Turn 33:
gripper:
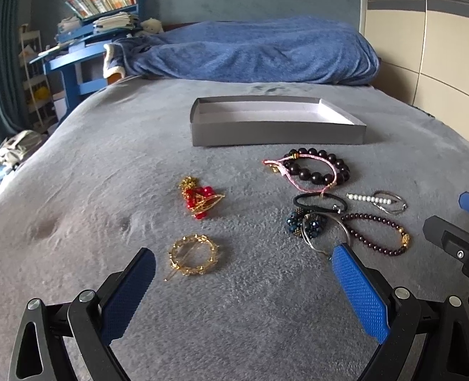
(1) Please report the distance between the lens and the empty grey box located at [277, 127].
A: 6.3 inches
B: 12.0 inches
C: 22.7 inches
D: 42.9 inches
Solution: B: 12.0 inches
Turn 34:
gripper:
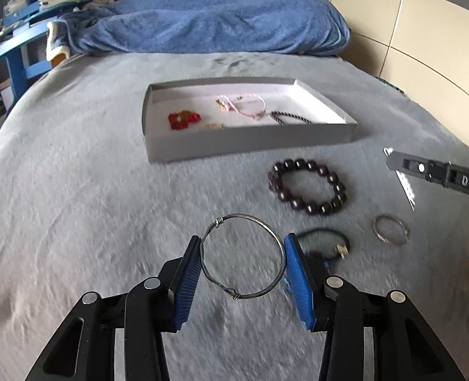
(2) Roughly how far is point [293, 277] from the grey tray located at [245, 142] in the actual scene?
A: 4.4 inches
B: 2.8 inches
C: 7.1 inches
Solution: C: 7.1 inches
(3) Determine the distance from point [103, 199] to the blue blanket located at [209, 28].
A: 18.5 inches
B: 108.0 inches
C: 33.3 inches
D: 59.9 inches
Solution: C: 33.3 inches
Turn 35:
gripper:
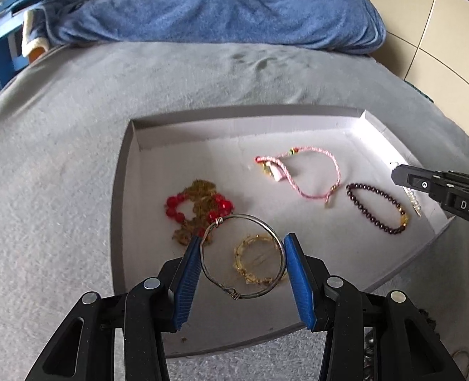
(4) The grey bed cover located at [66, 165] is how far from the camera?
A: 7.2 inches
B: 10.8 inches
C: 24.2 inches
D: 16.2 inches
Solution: A: 7.2 inches
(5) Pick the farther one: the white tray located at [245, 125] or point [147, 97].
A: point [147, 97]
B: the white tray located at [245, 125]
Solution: A: point [147, 97]
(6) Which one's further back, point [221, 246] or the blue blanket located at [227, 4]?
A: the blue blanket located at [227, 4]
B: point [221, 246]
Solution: A: the blue blanket located at [227, 4]
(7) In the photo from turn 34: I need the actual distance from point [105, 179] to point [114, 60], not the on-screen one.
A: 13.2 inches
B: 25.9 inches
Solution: B: 25.9 inches
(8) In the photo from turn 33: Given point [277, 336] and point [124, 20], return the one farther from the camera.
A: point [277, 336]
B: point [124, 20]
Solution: B: point [124, 20]
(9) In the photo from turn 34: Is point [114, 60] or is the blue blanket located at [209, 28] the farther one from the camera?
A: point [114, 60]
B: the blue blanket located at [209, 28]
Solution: B: the blue blanket located at [209, 28]
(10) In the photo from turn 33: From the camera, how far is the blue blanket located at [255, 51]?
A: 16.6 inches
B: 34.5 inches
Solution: B: 34.5 inches
